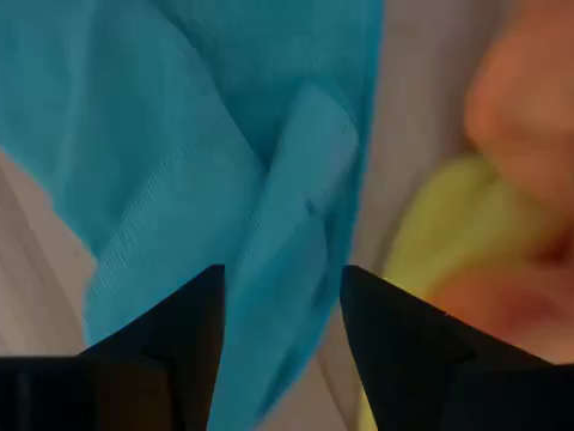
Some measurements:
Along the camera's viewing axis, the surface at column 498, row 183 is 6.4 in out.
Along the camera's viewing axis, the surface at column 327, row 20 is 6.9 in out.
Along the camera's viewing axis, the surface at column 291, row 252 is 6.4 in out.
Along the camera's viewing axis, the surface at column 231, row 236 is 6.2 in out.
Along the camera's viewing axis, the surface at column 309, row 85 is 6.6 in out.
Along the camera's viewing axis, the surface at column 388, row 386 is 3.2 in out.
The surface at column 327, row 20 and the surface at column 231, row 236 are 4.1 in apart.
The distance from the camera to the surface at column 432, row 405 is 2.6 in.
